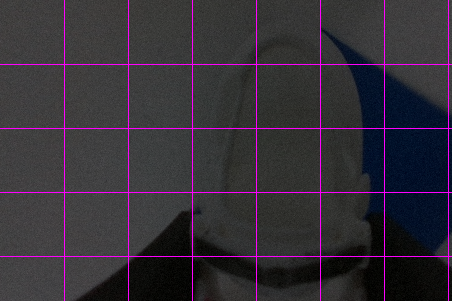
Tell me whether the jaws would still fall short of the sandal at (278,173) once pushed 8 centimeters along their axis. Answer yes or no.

No

